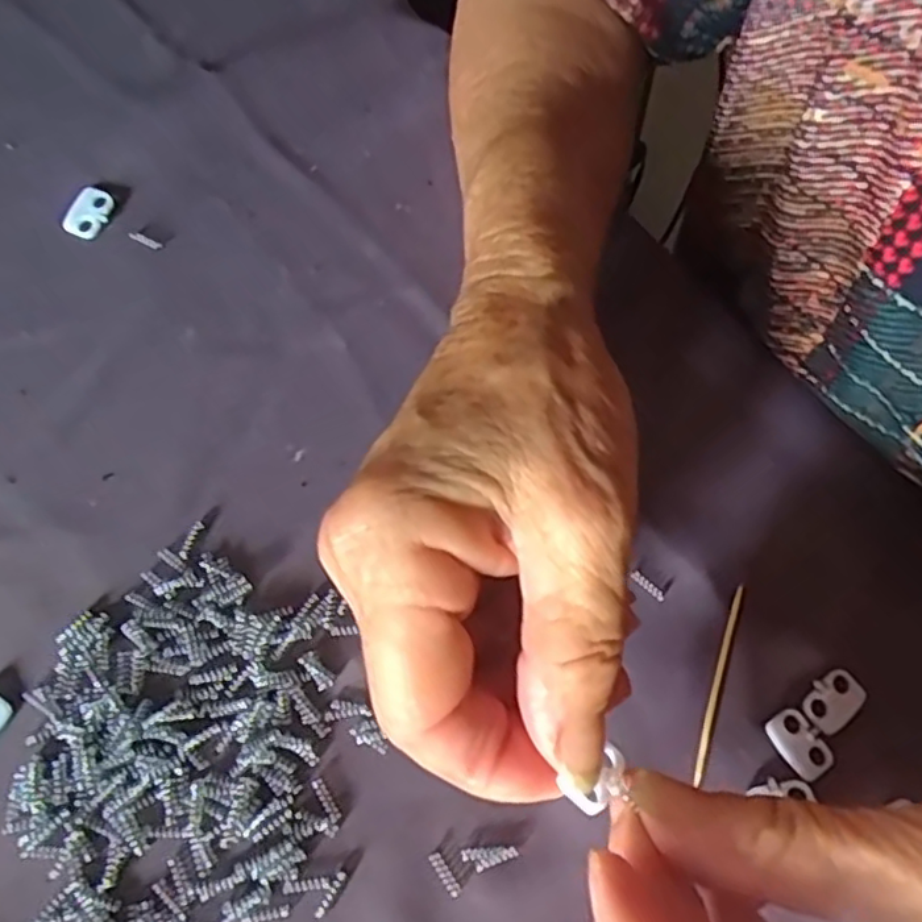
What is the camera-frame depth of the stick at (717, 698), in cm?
22.6
